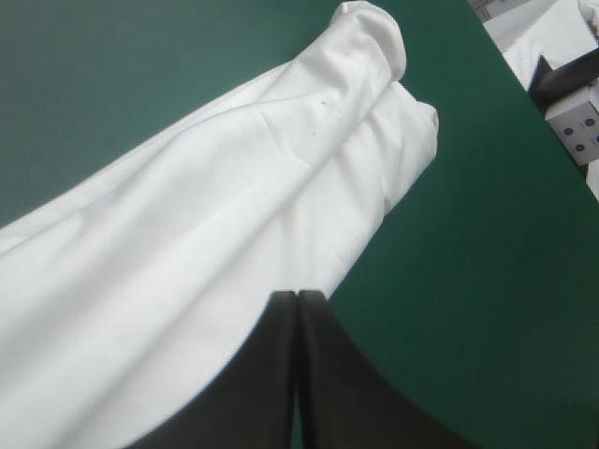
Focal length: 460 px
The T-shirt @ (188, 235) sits 23.2 cm from the camera.
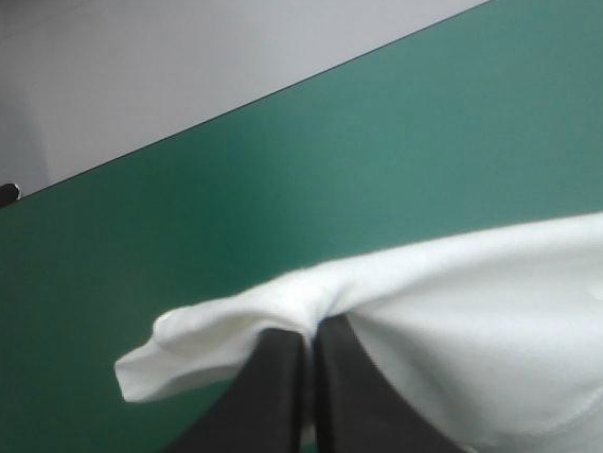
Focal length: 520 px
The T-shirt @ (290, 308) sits 11.2 cm from the camera.
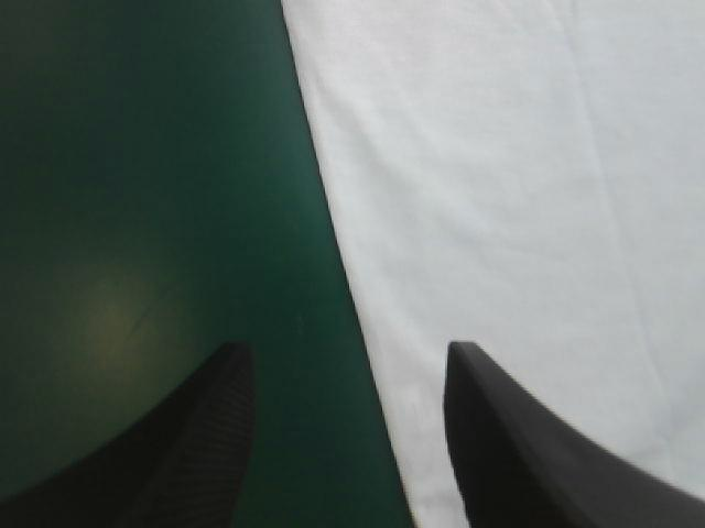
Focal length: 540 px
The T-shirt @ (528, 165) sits 24.9 cm from the camera.
